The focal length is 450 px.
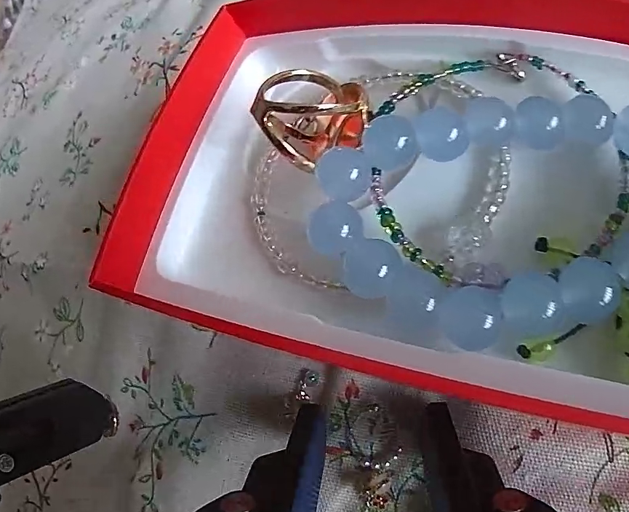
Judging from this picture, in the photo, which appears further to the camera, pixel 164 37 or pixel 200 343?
pixel 164 37

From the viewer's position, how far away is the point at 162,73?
207 mm

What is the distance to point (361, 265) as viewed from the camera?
87 millimetres

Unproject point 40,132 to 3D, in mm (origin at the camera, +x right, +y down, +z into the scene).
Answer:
(-175, -82, 238)

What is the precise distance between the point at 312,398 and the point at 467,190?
7.6cm

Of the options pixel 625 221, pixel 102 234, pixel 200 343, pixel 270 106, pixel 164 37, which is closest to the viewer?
pixel 625 221

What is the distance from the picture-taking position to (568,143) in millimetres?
87

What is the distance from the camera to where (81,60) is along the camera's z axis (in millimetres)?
253

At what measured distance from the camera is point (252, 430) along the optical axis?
0.132 meters

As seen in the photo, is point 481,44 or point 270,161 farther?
point 270,161

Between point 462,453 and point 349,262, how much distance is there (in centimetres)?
5.0

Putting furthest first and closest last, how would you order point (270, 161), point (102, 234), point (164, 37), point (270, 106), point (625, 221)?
point (164, 37) → point (102, 234) → point (270, 161) → point (270, 106) → point (625, 221)

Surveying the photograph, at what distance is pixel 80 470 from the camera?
14.9cm

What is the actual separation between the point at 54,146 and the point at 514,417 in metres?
0.262

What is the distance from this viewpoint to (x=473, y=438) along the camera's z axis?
0.105 meters

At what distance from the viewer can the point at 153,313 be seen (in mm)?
160

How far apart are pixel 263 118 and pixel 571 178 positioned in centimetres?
6.9

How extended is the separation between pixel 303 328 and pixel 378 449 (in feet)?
0.177

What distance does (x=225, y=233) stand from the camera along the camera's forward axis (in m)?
0.117

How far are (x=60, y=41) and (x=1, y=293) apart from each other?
20.9 centimetres

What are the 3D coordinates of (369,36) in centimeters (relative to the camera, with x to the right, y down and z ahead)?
(1.3, -6.2, 11.4)

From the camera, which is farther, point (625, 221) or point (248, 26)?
point (248, 26)

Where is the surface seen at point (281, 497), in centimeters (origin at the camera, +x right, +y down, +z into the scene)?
(-0.8, 4.8, 8.0)
